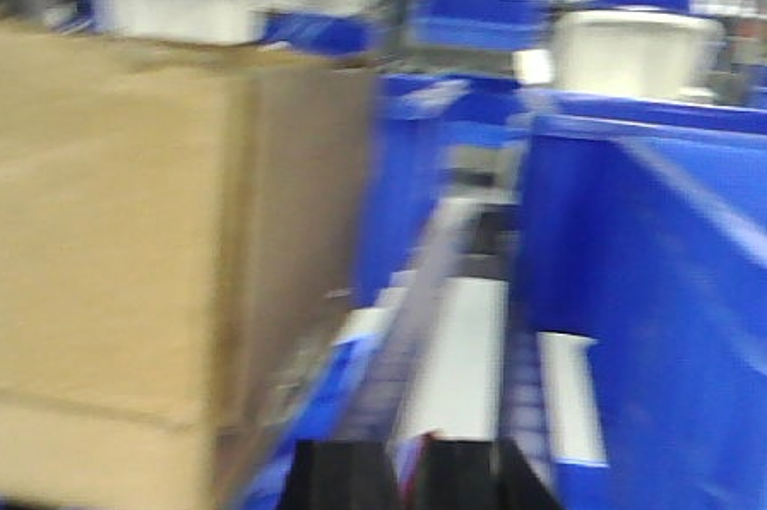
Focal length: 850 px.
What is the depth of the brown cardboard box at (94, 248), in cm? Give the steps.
True size ≈ 19.3 cm
Edge pixels: (68, 505), (115, 43)
Size in pixels = √((115 - 68)² + (505 - 43)²) = 464 px
Distance from the camera = focal length · true size / size in pixels = 850 · 19.3 / 464 = 35.4 cm
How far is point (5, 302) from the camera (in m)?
0.337
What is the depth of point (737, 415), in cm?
26.1
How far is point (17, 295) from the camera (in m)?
0.336
